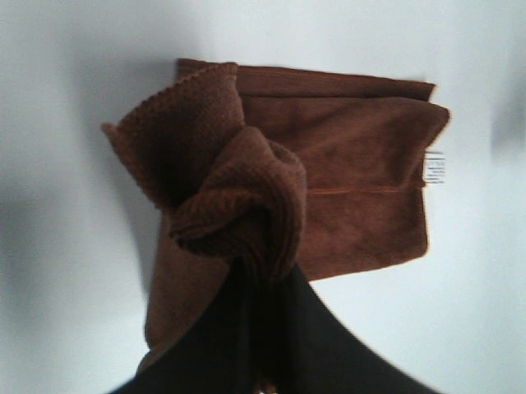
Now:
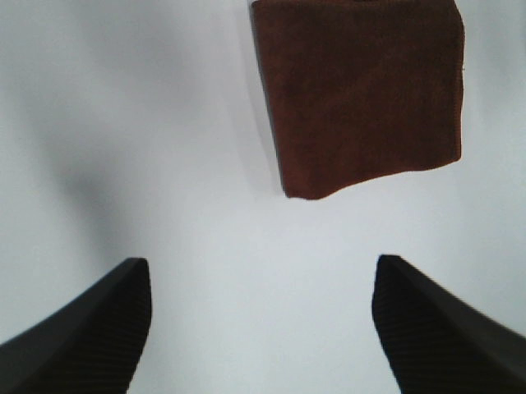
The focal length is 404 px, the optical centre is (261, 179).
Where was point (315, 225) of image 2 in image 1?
hidden
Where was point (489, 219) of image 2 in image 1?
[476, 309]
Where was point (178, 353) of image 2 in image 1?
out of view
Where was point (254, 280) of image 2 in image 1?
hidden
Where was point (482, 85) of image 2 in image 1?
[494, 172]
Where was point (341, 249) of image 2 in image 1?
hidden
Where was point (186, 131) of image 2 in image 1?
hidden
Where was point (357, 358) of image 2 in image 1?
out of view
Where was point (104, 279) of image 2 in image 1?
on the gripper
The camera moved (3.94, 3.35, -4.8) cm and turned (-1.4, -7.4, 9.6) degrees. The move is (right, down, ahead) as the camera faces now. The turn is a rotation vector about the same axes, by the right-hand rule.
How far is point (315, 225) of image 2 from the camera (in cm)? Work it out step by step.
Match in image 1: hidden, so can't triangulate
Depth by eye ≈ 33.3 cm
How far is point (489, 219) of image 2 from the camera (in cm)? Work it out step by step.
Match in image 1: (476, 309)
Lens distortion: small
Without the rotation = (476, 309) rotated by (1.4, 7.4, -9.6) degrees = (566, 264)
Shift in x = 566 - 489 = 77 px
Pixels from centre = 566 - 261 = 305 px
Depth = (focal length * move right - pixels from centre * move ahead) / shift = (404 * 3.94 - 305 * (-4.8)) / 77 = (1591.76 - (-1464)) / 77 = 3055.76 / 77 = 39.7 cm
